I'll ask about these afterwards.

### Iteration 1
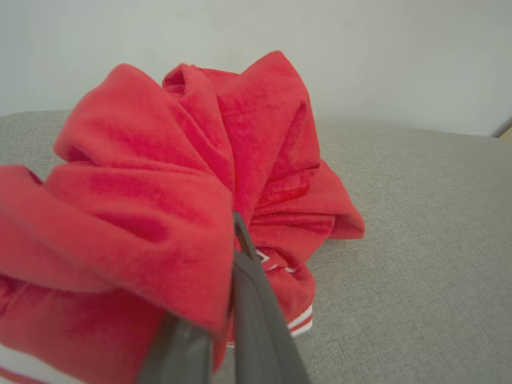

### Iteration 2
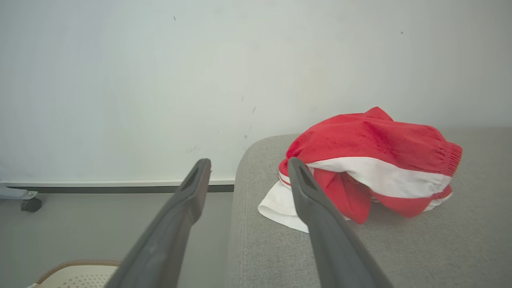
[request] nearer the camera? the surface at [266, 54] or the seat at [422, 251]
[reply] The nearer one is the seat at [422, 251].
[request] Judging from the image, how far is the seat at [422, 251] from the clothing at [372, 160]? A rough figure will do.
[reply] Roughly 5 inches.
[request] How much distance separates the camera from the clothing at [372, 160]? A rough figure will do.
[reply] The camera is 8 inches from the clothing at [372, 160].
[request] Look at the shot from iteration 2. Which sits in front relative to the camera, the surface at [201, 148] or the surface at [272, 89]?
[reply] The surface at [272, 89] is nearer.
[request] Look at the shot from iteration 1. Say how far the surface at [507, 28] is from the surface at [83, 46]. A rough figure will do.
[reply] ~25 inches
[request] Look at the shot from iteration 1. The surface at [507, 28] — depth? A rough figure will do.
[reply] Close to 18 inches.
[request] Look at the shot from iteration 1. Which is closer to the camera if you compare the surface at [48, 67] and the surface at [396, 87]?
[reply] The surface at [48, 67] is in front.
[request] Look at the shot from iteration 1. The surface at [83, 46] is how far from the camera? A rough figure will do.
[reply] The camera is 12 inches from the surface at [83, 46].
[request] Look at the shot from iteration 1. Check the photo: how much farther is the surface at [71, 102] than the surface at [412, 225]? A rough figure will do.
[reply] My estimate is 4 inches.
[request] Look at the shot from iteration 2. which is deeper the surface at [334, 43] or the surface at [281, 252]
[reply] Probably the surface at [334, 43].
